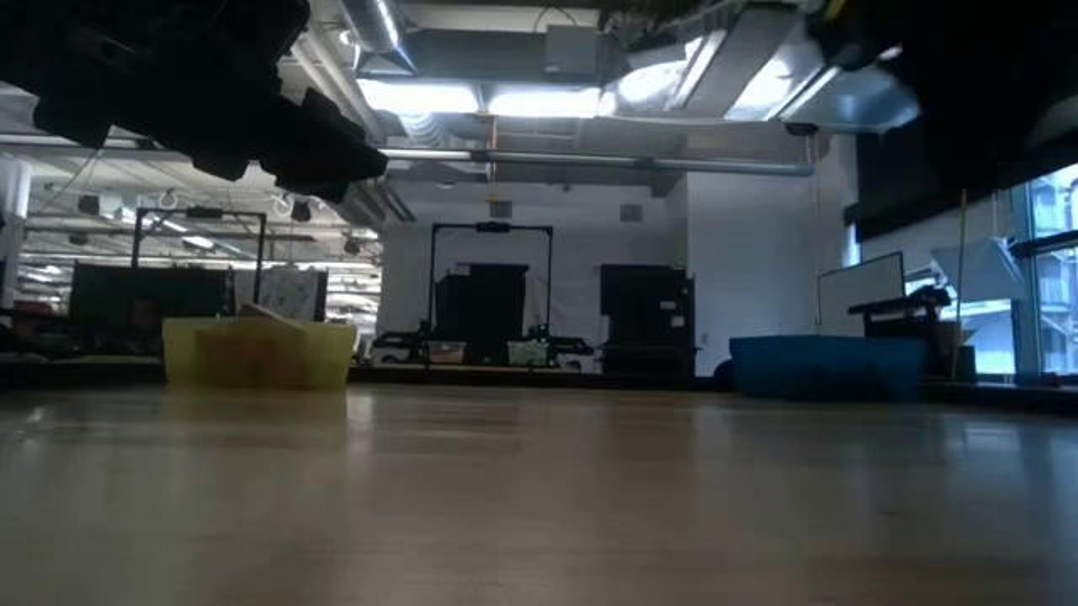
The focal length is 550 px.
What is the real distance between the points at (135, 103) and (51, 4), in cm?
8.5
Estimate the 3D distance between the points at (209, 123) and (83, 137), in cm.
14.6
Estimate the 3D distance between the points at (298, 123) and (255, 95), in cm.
2.4
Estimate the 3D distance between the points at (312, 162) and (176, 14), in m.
0.094
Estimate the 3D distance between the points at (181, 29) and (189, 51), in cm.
4.6
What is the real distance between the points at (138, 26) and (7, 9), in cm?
13.6
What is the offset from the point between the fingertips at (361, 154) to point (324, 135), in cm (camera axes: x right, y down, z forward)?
-1.2, -0.4, -1.7
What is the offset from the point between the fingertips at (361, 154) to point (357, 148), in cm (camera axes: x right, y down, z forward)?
-0.8, -0.8, 1.8
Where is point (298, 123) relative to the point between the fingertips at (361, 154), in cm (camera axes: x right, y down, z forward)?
-2.3, -0.9, -1.7
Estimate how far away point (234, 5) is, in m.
0.284
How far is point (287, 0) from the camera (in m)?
0.303
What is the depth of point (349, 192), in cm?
37.9
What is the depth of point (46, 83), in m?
0.208
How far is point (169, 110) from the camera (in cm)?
24.4
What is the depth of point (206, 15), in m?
0.276
